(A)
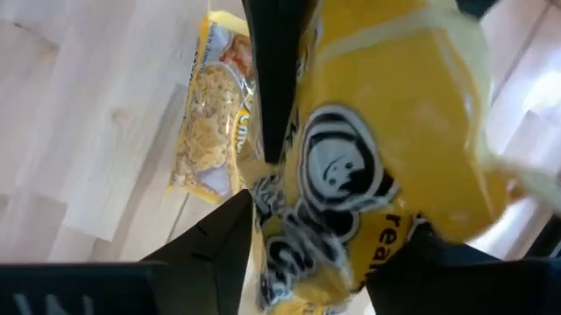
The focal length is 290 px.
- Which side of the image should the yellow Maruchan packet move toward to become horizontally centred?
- left
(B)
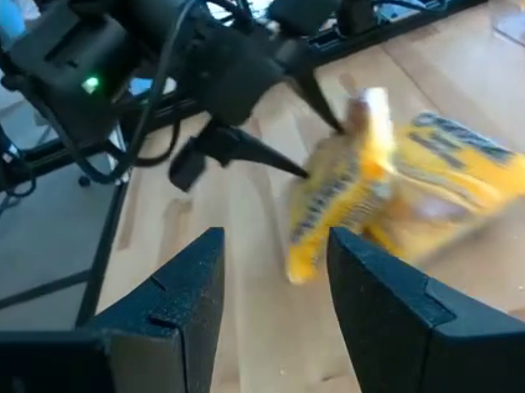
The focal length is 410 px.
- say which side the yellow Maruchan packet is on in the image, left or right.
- right
